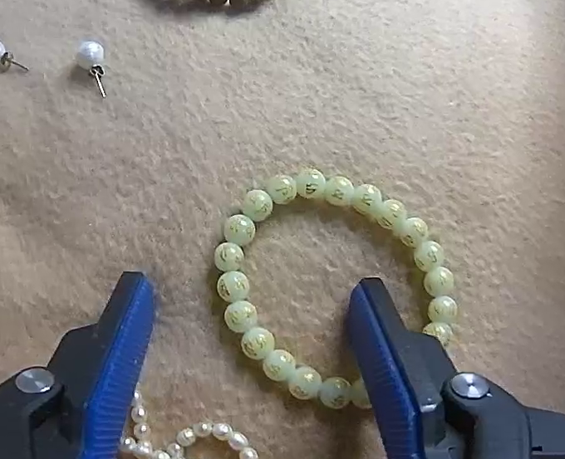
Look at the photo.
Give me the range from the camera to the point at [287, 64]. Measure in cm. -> Roughly 14.9 cm.
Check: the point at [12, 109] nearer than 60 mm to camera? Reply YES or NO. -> NO.
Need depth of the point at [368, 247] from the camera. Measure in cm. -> Roughly 13.2 cm.
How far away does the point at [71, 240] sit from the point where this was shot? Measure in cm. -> Roughly 12.7 cm.
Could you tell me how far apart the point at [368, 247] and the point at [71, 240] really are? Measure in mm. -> Roughly 78 mm.
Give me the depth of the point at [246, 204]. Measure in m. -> Roughly 0.132 m.
